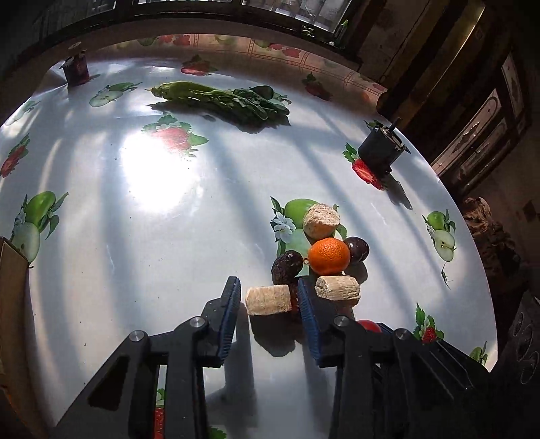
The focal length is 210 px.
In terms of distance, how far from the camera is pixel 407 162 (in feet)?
1.109

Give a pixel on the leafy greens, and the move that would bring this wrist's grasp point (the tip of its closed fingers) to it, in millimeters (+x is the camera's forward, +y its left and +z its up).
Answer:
(223,98), offset (93, 58, 199)

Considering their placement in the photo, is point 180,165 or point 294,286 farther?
point 180,165

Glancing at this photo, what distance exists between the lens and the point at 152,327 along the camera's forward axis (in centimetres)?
10.3

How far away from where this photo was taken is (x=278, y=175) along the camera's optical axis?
0.666 ft

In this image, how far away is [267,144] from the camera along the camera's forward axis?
225mm

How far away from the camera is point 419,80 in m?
0.727

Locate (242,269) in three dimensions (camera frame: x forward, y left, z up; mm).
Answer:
(143, 19, -29)

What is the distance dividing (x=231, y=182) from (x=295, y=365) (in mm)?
155

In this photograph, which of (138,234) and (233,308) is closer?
(233,308)

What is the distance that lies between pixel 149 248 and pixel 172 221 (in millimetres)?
27

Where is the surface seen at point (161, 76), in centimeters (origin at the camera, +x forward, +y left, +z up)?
(26.2, 19.4, 27.1)

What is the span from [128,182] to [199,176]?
65 millimetres

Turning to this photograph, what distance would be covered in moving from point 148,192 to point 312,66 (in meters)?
0.459

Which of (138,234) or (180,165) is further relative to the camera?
(180,165)

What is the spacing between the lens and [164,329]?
10.5 cm

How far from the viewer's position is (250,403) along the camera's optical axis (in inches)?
3.77

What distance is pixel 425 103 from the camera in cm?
75.2
